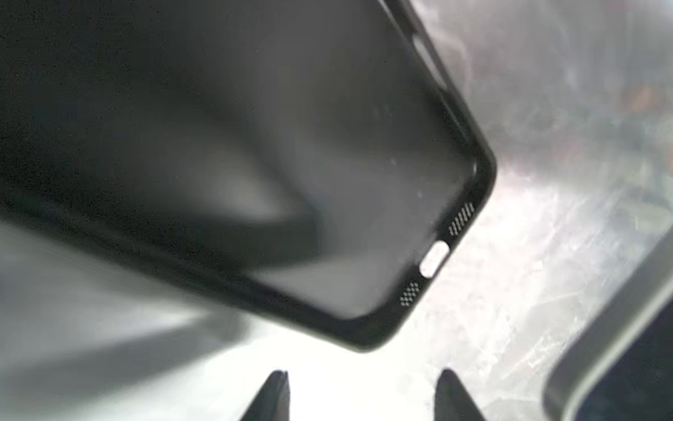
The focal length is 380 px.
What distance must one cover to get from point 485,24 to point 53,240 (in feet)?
0.38

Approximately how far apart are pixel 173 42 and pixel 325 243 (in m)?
0.06

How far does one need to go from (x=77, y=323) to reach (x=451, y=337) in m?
0.14

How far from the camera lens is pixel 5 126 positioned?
0.210 ft

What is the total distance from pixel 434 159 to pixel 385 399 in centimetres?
9.8

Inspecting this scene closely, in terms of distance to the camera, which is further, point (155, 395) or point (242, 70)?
point (155, 395)

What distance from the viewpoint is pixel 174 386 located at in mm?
103

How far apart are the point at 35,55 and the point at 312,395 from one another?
11.6 cm

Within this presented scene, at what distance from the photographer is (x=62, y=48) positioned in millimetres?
63

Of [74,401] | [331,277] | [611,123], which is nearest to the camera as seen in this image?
[74,401]

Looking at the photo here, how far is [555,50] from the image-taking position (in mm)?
129

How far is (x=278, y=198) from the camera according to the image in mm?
95

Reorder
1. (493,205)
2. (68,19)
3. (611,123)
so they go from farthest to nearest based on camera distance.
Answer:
(611,123)
(493,205)
(68,19)

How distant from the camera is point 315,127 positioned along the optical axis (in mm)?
92

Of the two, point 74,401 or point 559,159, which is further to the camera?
point 559,159

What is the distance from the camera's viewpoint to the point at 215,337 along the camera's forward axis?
0.339ft

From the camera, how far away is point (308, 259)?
10.8 centimetres

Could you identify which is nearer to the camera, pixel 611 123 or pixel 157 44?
pixel 157 44

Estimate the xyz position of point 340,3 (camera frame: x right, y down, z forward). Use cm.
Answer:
(0.1, -4.4, 8.2)

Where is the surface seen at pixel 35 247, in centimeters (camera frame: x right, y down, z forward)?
(-5.4, 0.6, 7.4)

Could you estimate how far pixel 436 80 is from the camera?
105 millimetres

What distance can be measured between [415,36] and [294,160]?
4.4cm

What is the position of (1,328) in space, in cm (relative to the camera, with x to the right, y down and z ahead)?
(-6.1, 2.0, 7.7)
